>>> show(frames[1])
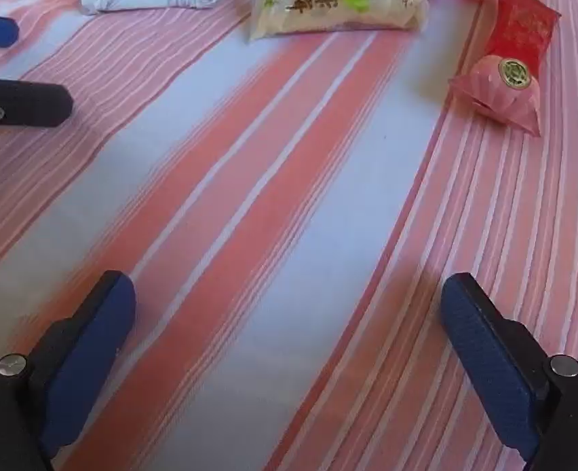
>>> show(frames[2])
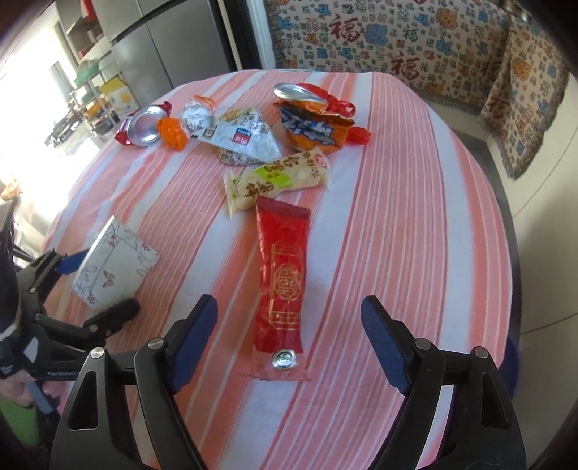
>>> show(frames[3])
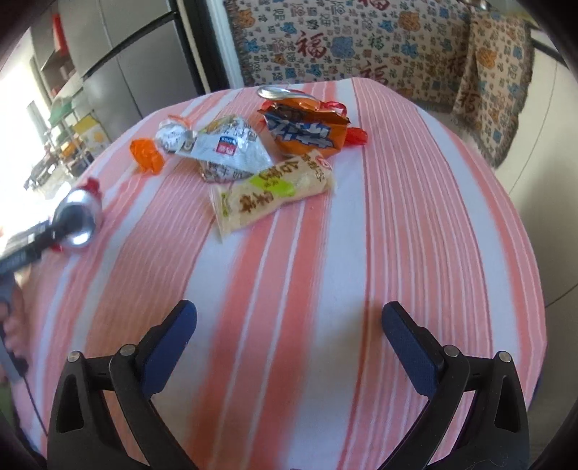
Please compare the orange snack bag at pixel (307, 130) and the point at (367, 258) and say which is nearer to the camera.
The point at (367, 258).
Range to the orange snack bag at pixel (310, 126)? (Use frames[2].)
0.193 meters.
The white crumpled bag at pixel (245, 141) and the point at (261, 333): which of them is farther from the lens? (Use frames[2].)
The white crumpled bag at pixel (245, 141).
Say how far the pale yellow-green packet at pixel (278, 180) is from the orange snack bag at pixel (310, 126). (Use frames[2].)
0.070 meters.
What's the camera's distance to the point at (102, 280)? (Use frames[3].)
0.147 meters.
